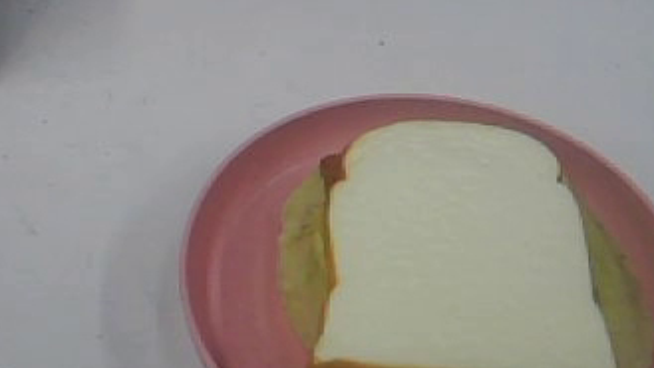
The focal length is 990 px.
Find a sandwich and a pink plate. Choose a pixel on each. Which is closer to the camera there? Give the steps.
Sandwich: at (470, 315), depth ≈ 37.0 cm
Pink plate: at (253, 355), depth ≈ 41.2 cm
Compare the depths: 37.0 < 41.2
Closer to the camera: sandwich
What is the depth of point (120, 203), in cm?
47.8
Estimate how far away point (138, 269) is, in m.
0.451
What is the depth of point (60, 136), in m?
0.510
